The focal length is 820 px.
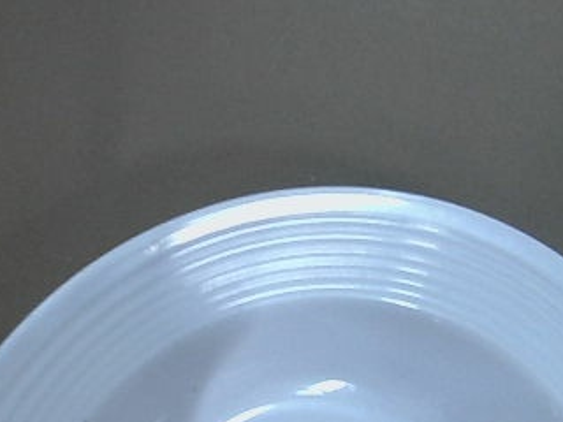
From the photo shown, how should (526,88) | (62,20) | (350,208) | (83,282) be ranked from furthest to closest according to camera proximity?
(526,88), (62,20), (350,208), (83,282)

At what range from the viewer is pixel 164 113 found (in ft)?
0.805

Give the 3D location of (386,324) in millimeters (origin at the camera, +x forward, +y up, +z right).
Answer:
(228, -31, 29)

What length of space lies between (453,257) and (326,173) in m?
0.050

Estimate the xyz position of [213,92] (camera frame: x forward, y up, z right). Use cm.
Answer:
(25.0, 3.6, -2.1)

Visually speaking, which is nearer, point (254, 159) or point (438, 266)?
point (438, 266)

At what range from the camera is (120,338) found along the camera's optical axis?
0.202 m

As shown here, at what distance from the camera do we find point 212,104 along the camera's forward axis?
0.817 ft

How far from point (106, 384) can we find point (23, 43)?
0.343 ft

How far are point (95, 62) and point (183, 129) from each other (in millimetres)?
32

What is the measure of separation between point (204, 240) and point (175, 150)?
0.047 metres

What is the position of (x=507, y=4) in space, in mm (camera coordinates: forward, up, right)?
(275, 64, 70)

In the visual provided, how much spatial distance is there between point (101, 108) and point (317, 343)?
93mm

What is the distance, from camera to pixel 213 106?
249mm

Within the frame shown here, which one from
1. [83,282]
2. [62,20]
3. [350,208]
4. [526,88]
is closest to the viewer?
[83,282]

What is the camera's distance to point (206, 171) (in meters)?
0.246

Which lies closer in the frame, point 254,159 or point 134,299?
point 134,299

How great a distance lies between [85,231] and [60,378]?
5.3 centimetres

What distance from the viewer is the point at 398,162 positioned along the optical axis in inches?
10.28

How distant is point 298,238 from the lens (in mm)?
215

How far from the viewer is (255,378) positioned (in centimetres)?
22.8

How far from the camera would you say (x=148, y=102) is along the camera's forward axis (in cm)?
24.5

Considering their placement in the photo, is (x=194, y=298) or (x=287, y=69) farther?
(x=287, y=69)
